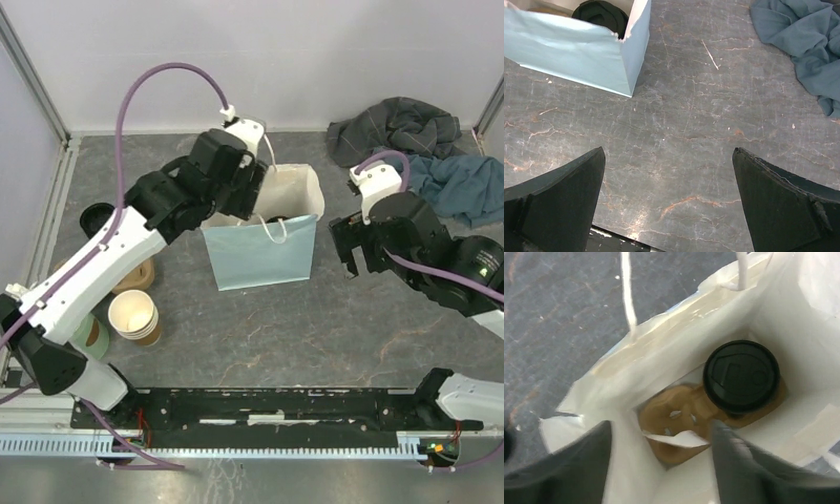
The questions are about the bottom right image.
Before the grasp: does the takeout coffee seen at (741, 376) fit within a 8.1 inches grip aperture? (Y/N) Y
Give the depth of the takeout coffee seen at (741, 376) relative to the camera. 11.5 inches
